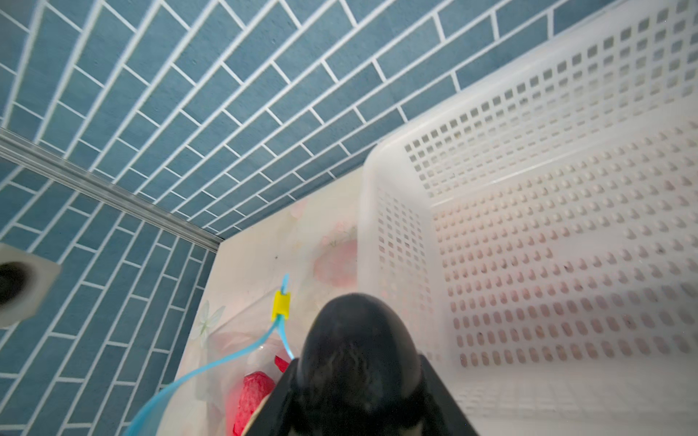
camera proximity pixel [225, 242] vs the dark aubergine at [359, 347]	The dark aubergine at [359, 347]
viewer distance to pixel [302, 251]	0.463m
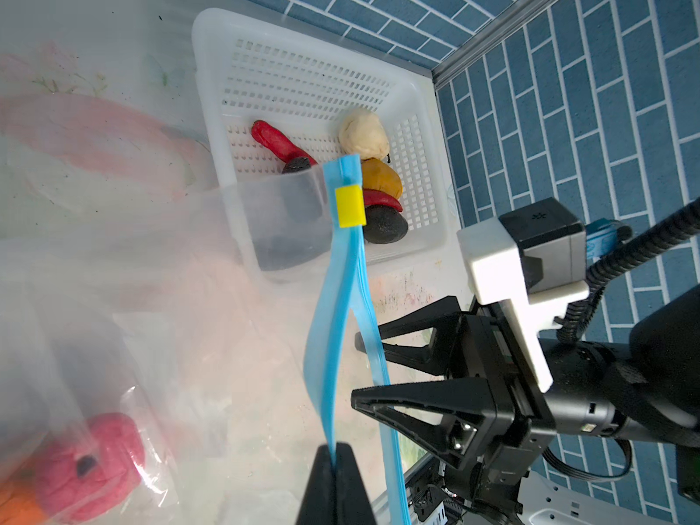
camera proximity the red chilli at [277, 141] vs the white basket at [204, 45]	The white basket
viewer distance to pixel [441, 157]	0.717m
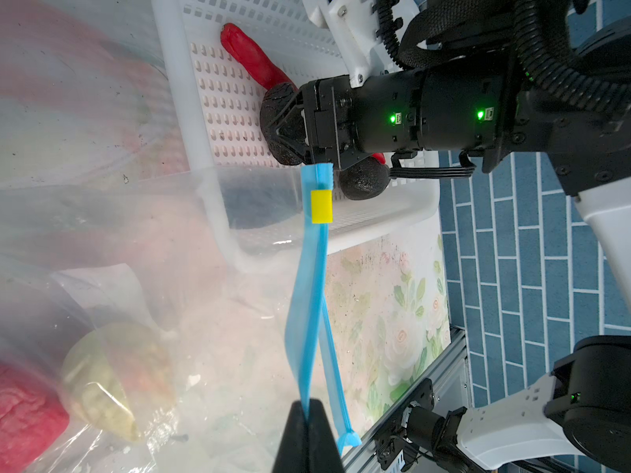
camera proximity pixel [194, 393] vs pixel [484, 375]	Pixel [194, 393]
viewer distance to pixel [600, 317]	0.537m
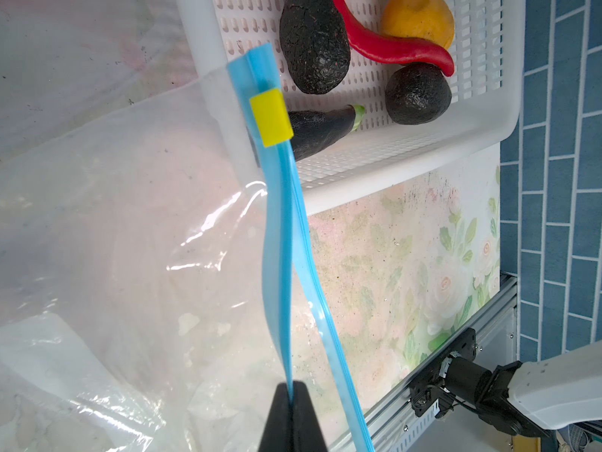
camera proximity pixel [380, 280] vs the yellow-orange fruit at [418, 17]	The yellow-orange fruit at [418, 17]
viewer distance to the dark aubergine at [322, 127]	0.238m
